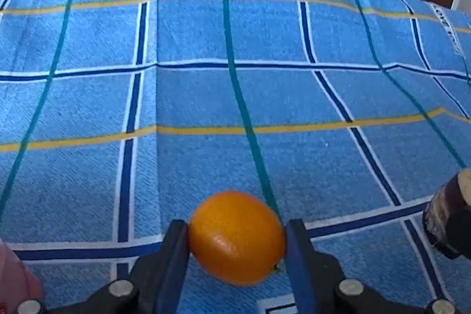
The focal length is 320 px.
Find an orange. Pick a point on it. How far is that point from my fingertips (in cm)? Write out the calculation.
Where the fingertips would meet: at (235, 230), depth ≈ 13.1 cm
Orange: at (236, 237), depth ≈ 10.8 cm
Ahead = object depth - fingertip depth = 10.8 - 13.1 = -2.3 cm
Right of the fingertips ≈ 0.0 cm
Down from the fingertips ≈ -0.3 cm
Straight-line distance = sqrt(ahead^2 + right^2 + down^2) = sqrt((-2.3)^2 + 0.0^2 + (-0.3)^2) = 2.3 cm
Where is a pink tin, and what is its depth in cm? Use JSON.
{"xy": [4, 276], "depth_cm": 8.7}
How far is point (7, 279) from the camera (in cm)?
8.9
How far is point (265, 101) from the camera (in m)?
0.232
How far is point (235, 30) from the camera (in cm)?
27.3
